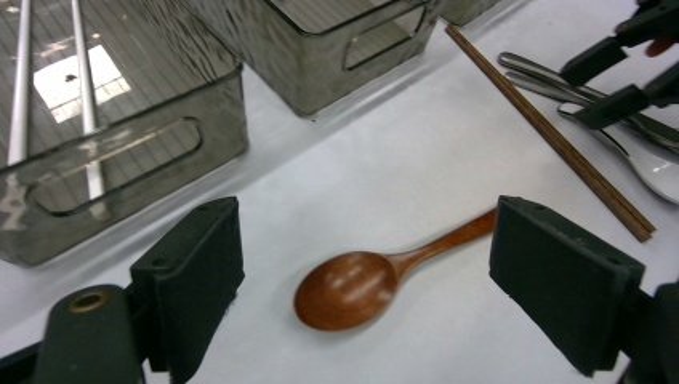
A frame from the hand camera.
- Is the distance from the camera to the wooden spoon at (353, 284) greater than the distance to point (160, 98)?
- No.
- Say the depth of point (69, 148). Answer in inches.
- 5.9 in.
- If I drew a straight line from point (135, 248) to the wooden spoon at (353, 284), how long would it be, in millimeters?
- 132 mm.
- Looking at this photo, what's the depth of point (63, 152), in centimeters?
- 15.1 cm.
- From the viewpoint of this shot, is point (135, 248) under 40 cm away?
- Yes.
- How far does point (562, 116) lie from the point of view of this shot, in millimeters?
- 312 mm.
